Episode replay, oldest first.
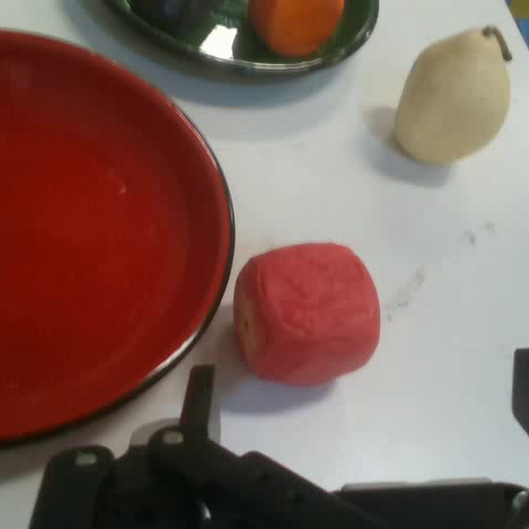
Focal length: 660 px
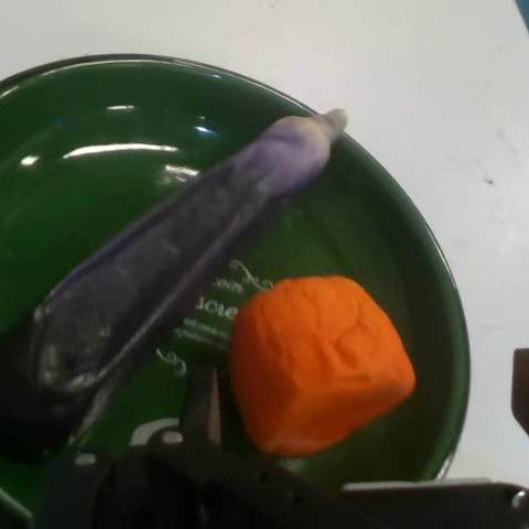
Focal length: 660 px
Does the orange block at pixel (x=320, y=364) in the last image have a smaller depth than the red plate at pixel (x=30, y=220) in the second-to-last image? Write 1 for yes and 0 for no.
1
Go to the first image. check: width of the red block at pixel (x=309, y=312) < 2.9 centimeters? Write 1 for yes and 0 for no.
0
